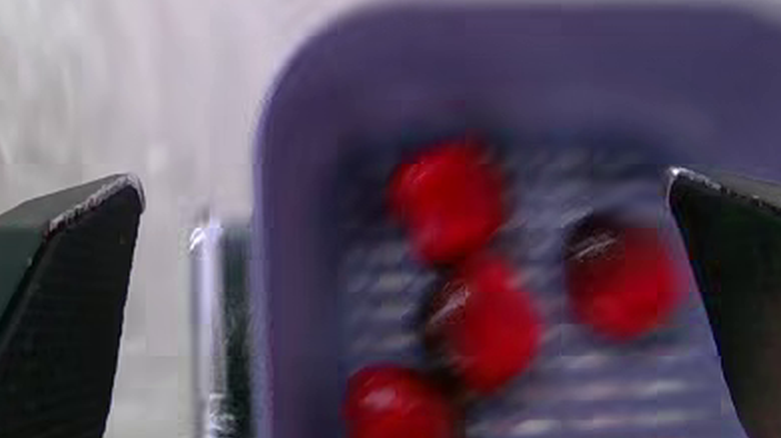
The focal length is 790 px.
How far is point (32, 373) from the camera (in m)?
0.067
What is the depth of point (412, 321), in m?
0.199
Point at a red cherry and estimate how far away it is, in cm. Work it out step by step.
Pixel: (406, 433)
Opposite edges: (348, 436), (461, 427)
Size in the image = √((461 − 348)² + (436 − 427)²) = 113 px
Actual size ≈ 2.7 cm
Depth = focal length × actual size / size in the image = 790 × 2.7 / 113 = 18.9 cm
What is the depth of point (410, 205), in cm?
20.0
